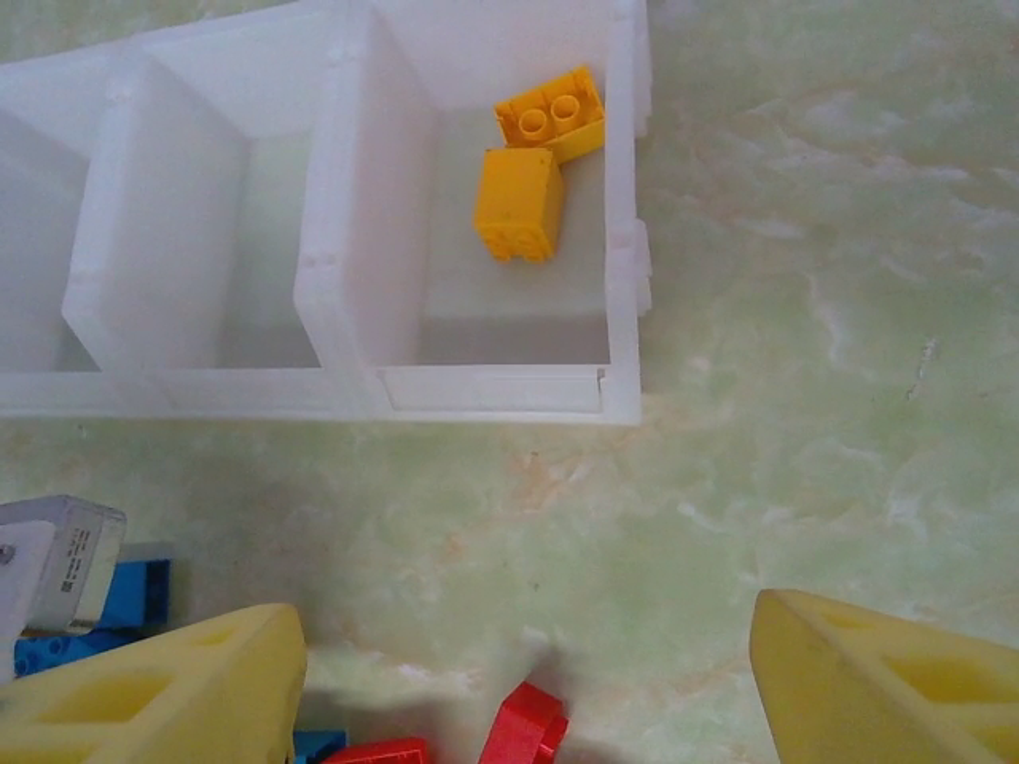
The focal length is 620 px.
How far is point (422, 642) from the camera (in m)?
0.28
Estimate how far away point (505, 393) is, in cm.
25.1
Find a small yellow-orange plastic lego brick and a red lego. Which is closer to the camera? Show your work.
Small yellow-orange plastic lego brick: at (518, 210), depth ≈ 27.2 cm
Red lego: at (529, 731), depth ≈ 23.1 cm
Compare the depths: 23.1 < 27.2
Closer: red lego
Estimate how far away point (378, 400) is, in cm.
26.7
